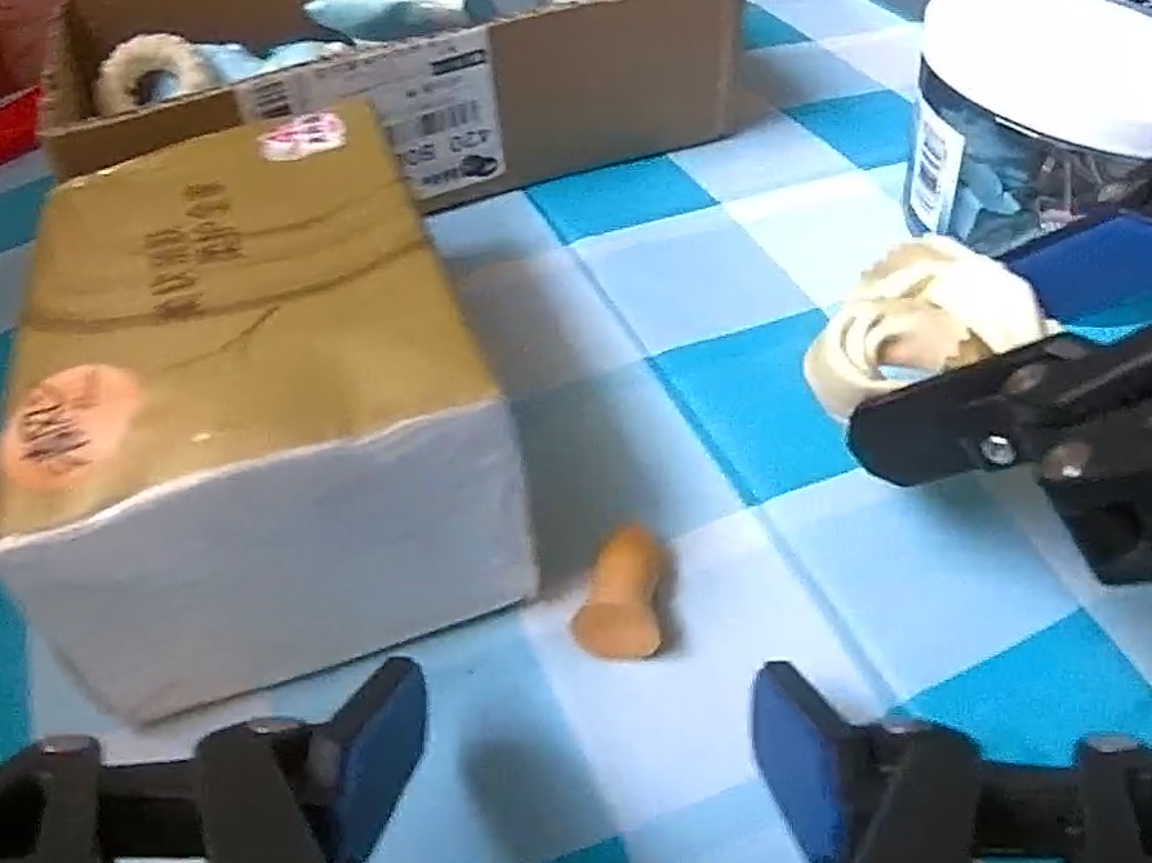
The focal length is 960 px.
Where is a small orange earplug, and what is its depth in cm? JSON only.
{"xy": [623, 594], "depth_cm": 18.1}
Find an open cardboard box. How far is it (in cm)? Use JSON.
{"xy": [604, 90], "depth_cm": 29.2}
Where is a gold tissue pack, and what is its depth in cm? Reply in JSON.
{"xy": [230, 387], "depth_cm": 15.6}
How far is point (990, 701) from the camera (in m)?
0.173
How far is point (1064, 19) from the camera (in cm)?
24.3
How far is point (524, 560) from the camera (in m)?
0.184
